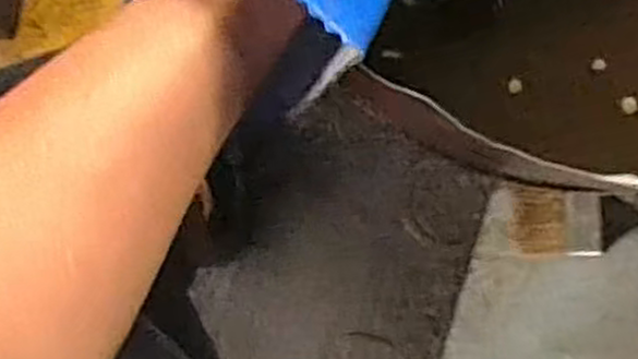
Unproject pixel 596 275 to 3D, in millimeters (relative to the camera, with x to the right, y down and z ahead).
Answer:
(252, 86, 794)

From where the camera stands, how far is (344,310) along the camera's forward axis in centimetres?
83.8

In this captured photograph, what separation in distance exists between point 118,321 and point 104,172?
0.059 metres

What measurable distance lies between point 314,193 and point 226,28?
54.1 cm

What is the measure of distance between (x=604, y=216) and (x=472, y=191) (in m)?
0.118

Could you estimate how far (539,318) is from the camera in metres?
0.802

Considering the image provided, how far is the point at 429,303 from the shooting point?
0.826 m

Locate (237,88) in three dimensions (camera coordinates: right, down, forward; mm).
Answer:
(-31, -34, 310)

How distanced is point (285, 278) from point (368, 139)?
0.161 m

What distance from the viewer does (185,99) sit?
28.5 cm

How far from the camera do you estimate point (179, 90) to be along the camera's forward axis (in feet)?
0.927

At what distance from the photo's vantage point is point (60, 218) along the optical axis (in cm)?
26.0

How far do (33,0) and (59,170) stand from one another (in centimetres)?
69.1

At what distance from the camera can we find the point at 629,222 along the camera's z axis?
0.782 metres

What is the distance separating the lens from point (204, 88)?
0.953 feet

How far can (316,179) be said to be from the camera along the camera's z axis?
2.710 feet

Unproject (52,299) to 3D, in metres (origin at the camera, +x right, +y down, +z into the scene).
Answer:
(-0.082, 0.037, 0.256)
